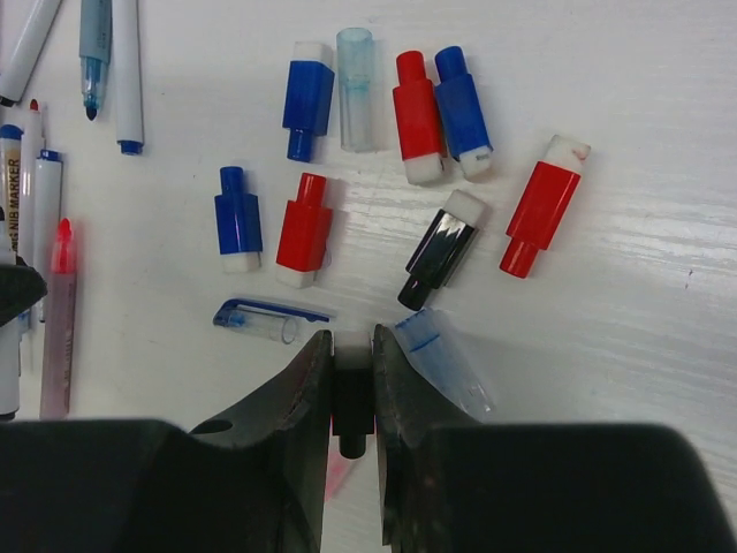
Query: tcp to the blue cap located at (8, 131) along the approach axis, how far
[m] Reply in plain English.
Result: In the gripper's forward direction, the gap from the tips to the blue cap located at (8, 131) measures 0.114 m.
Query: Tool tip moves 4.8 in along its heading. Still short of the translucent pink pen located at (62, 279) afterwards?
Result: no
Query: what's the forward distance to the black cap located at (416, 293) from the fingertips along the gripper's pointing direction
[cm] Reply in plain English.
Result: Counting only the direction the gripper points, the black cap located at (416, 293) is ahead of the jaw tips by 1.0 cm.
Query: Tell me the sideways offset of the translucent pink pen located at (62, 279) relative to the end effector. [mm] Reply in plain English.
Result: To be in line with the translucent pink pen located at (62, 279), the fingertips should slide 141 mm to the left.
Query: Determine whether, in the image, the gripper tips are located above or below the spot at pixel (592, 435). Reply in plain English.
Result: In the image, the gripper tips are above the spot at pixel (592, 435).
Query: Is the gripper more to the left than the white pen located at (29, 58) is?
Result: no
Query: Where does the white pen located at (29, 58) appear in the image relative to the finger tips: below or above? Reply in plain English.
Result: The white pen located at (29, 58) appears above the finger tips in the image.
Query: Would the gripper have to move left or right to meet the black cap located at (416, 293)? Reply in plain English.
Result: Aligning the TCP with the black cap located at (416, 293) requires a shift to the right.
